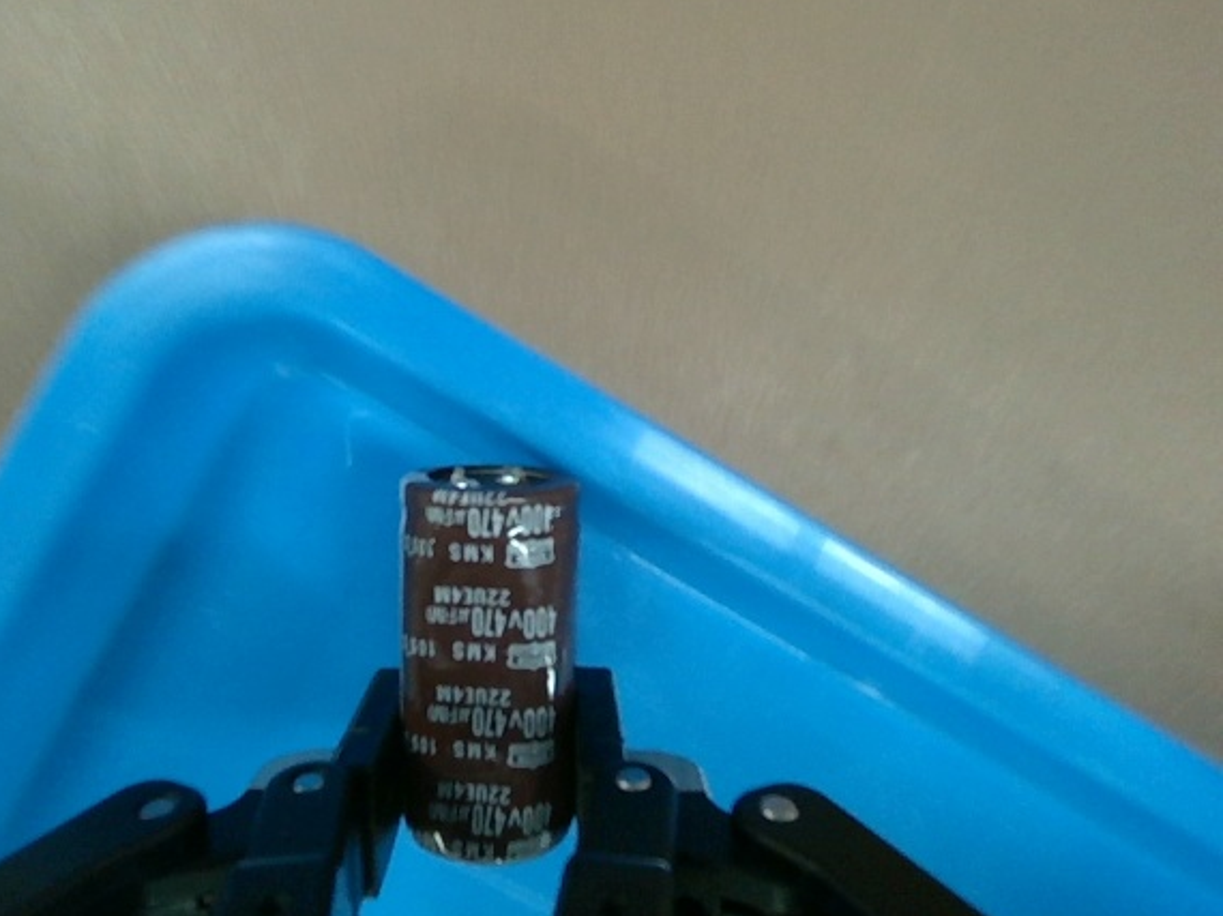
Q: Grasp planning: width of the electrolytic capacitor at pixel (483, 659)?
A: 2.6 centimetres
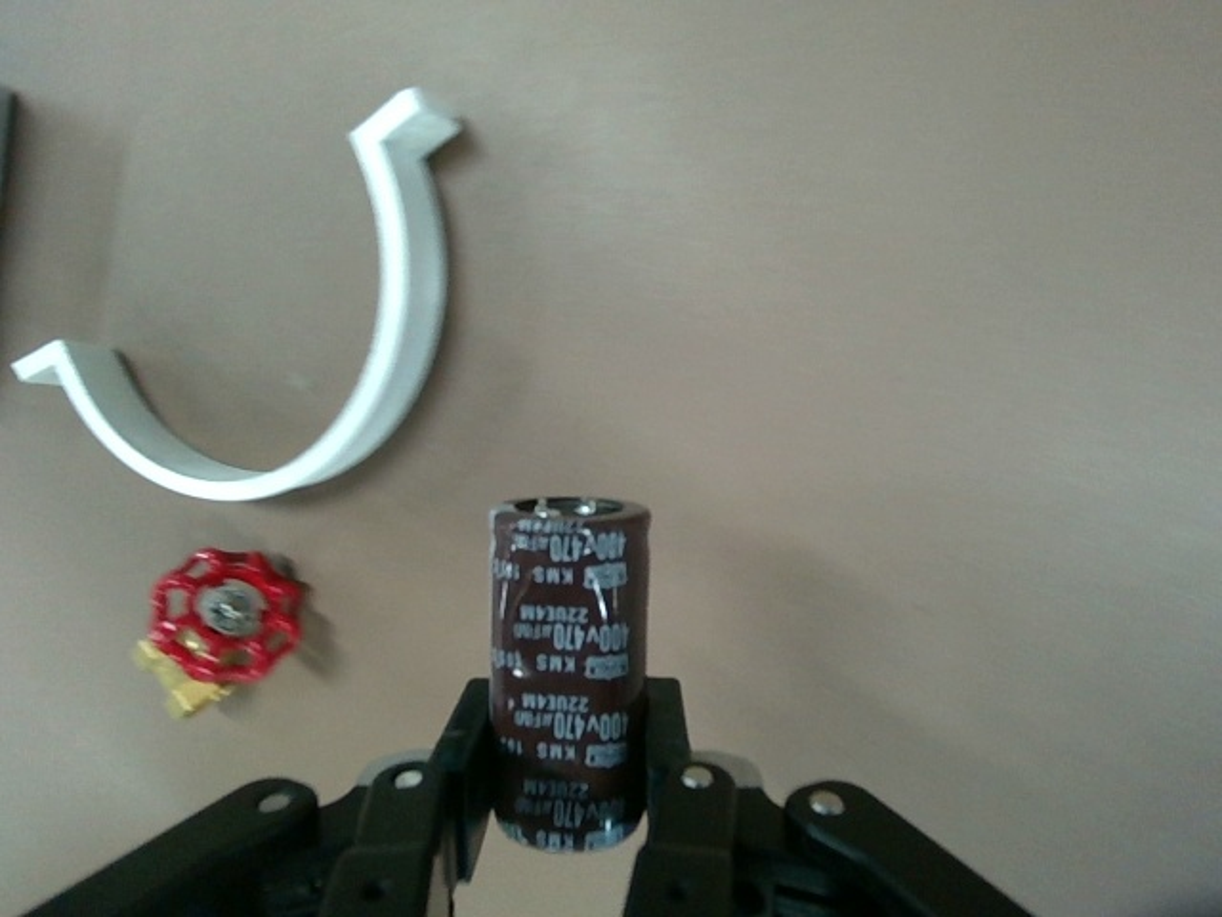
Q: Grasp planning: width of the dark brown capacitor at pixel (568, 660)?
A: 2.8 centimetres
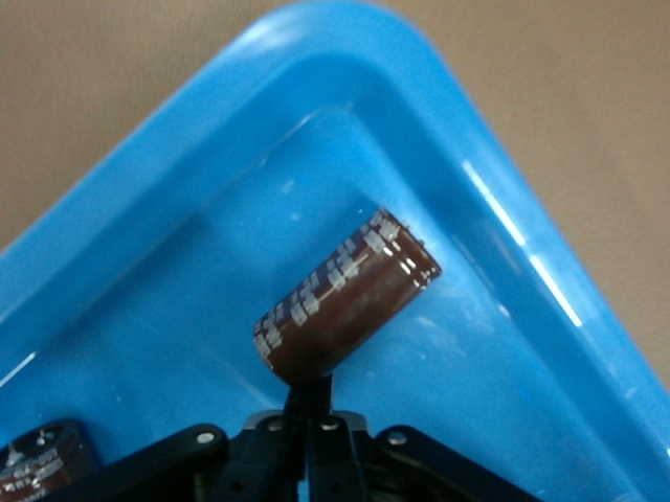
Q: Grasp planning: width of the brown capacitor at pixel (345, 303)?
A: 2.6 centimetres
